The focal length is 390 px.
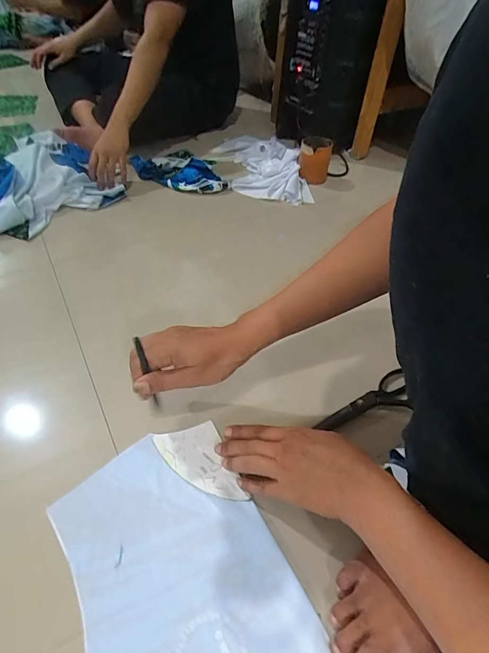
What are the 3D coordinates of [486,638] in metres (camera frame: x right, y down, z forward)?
(0.148, 0.190, 0.236)

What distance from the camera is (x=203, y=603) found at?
1.245 ft

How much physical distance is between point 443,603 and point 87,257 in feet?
2.582

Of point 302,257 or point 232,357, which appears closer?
point 232,357

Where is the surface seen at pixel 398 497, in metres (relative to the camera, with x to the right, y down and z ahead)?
(0.138, 0.152, 0.346)

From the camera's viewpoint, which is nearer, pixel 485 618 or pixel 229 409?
pixel 485 618

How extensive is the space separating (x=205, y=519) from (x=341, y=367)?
29.8 centimetres

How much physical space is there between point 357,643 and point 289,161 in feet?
3.456

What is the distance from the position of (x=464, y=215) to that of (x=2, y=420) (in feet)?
3.069

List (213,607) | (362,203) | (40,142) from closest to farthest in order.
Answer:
1. (213,607)
2. (40,142)
3. (362,203)

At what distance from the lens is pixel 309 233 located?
105.0 centimetres

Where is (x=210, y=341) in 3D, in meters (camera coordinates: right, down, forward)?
(-0.038, 0.017, 0.439)

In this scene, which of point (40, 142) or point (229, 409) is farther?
point (40, 142)

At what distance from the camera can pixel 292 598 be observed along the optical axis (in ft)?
1.258

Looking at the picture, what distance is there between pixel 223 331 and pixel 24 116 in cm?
115.3

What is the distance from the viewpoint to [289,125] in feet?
3.996

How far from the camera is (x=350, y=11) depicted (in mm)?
958

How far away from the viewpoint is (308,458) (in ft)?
1.352

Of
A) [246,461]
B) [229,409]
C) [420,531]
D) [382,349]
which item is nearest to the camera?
[420,531]

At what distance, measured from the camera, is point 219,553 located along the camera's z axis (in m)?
0.410

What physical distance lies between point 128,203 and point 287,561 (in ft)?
2.634

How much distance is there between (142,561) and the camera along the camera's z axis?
1.313 ft

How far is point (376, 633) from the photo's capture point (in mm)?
350
